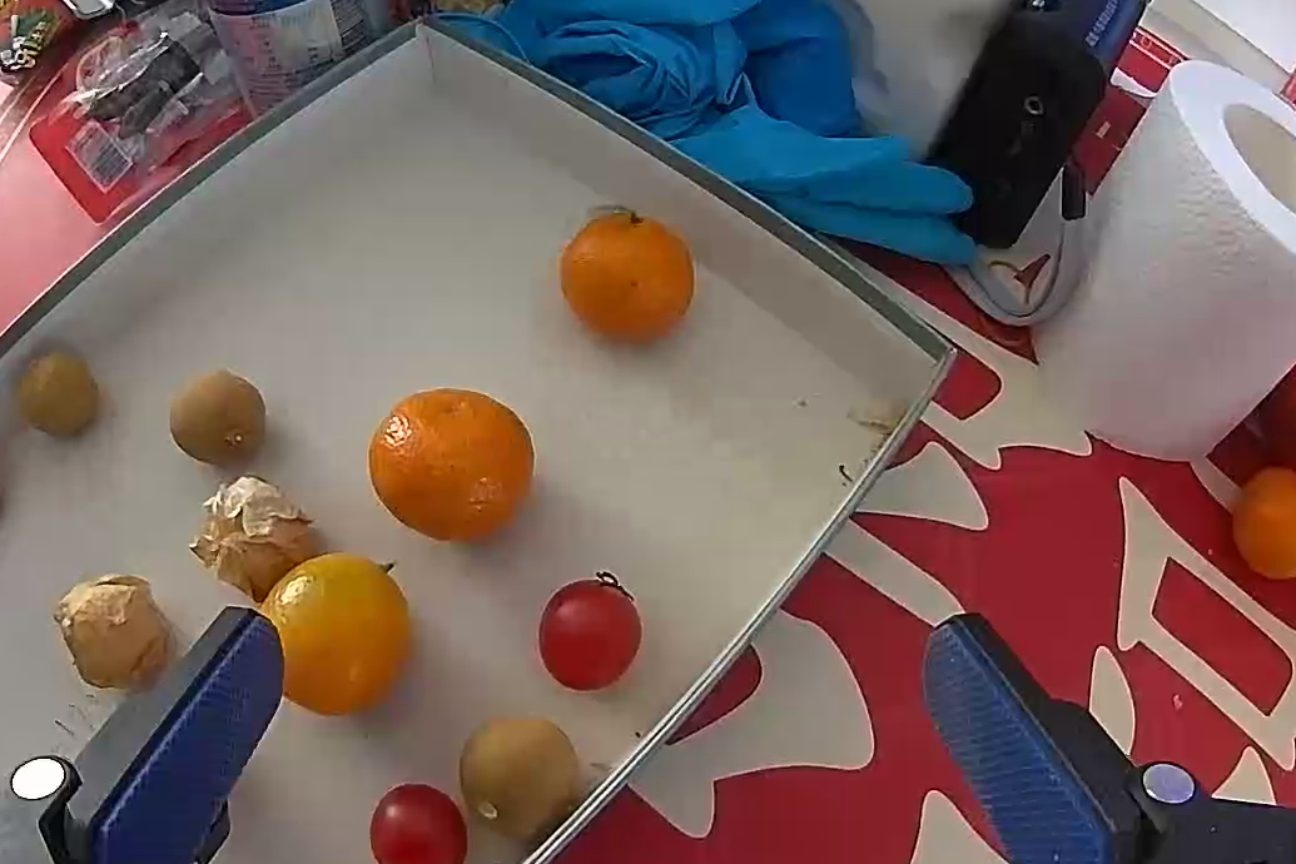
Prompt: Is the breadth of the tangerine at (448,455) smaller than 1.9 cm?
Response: No

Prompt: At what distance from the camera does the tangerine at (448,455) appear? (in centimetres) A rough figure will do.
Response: 17

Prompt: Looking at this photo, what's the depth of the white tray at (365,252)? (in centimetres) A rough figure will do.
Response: 23

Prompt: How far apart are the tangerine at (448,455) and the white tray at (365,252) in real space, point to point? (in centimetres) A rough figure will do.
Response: 10

